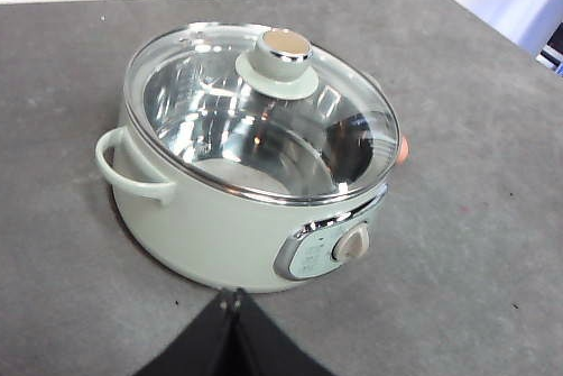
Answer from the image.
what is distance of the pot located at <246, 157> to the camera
Approximately 55cm
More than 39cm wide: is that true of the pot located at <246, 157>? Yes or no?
No
